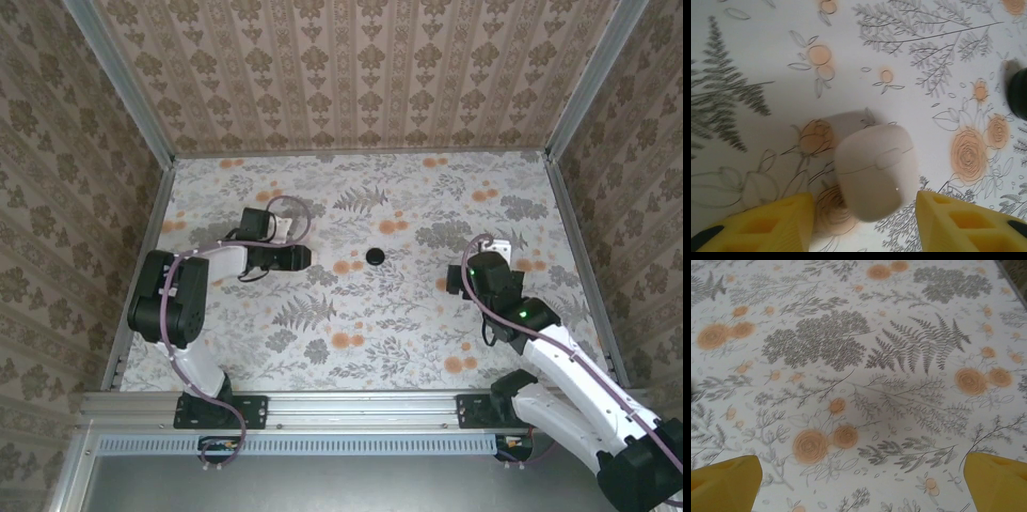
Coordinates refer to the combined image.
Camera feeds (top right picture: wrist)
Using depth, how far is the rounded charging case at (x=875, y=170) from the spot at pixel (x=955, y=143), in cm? 8.4 cm
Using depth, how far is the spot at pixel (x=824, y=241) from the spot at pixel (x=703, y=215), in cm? 5.5 cm
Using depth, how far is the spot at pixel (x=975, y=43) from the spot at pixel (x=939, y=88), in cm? 6.2 cm
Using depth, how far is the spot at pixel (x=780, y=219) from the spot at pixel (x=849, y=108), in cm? 6.6 cm
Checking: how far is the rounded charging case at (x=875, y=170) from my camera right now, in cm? Roughly 9.4 cm from the viewpoint.
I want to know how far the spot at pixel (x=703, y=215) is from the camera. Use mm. Roughly 83 mm.
